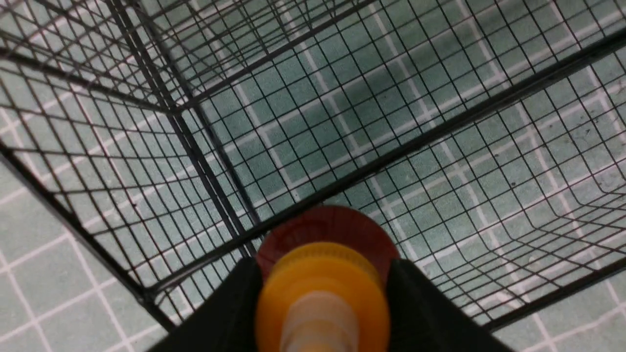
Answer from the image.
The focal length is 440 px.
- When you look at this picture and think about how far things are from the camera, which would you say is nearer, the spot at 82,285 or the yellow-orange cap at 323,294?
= yellow-orange cap at 323,294
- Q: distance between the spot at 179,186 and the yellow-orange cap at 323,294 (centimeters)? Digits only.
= 21.2
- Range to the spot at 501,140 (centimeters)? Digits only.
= 26.7
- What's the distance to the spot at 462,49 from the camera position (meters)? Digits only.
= 0.266
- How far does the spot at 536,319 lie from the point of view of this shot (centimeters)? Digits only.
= 26.7
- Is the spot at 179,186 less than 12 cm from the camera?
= No
